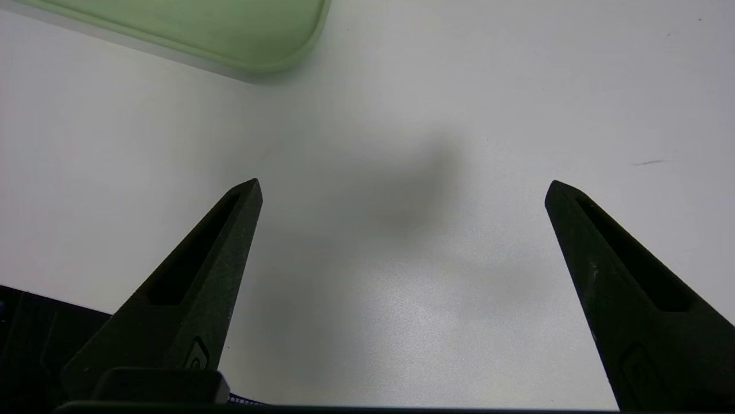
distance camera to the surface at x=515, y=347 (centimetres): 21
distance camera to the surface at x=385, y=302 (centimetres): 20
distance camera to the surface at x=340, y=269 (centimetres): 20
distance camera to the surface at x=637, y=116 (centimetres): 21
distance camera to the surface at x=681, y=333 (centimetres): 6
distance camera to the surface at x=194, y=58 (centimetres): 20
